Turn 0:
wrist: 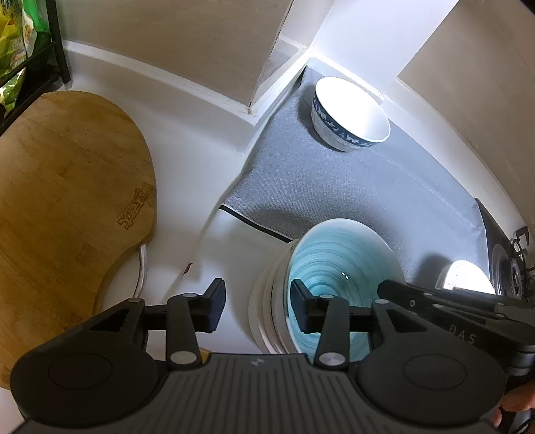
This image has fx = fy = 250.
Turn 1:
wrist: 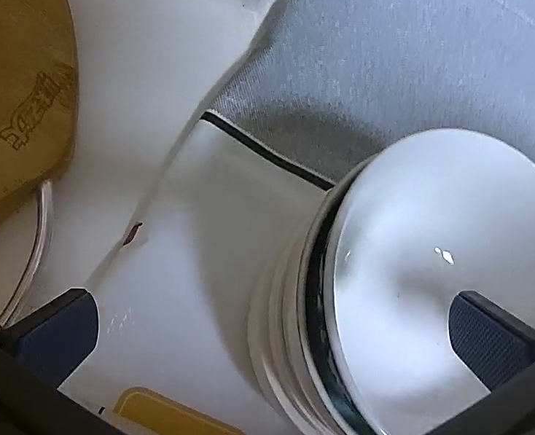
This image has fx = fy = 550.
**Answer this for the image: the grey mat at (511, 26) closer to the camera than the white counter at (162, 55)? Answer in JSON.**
{"estimate": false}

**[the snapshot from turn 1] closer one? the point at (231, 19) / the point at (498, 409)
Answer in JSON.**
{"estimate": "point at (498, 409)"}

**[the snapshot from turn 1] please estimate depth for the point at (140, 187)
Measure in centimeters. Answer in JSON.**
{"estimate_cm": 25.2}

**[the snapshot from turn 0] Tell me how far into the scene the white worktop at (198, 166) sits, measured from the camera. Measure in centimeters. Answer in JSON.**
{"estimate_cm": 26.1}

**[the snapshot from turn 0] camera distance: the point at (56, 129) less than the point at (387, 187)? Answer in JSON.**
{"estimate": true}

